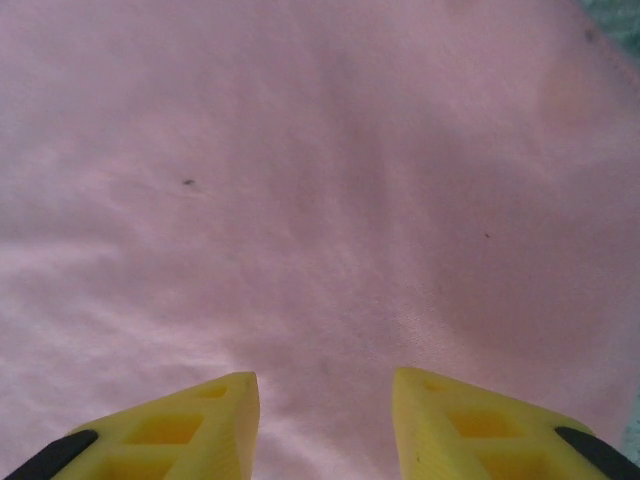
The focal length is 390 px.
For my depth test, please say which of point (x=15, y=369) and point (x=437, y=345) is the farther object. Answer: Point (x=15, y=369).
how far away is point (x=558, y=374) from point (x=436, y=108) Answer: 94 mm.
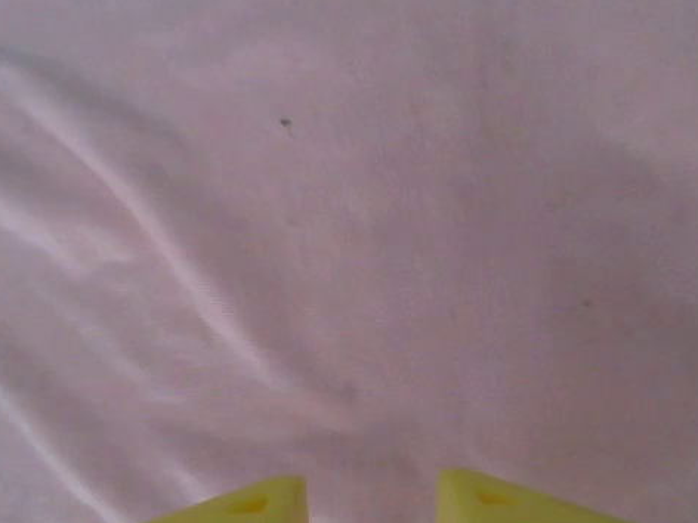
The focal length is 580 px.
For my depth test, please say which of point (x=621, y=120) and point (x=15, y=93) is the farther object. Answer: Point (x=15, y=93).
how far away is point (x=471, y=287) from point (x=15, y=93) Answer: 165 mm.
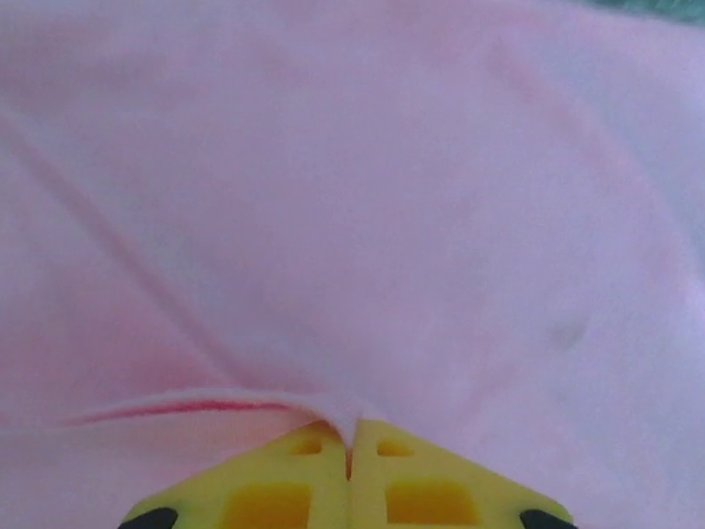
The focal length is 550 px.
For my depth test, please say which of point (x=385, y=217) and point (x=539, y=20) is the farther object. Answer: Point (x=539, y=20).
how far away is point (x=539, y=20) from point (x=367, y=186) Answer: 83 mm.
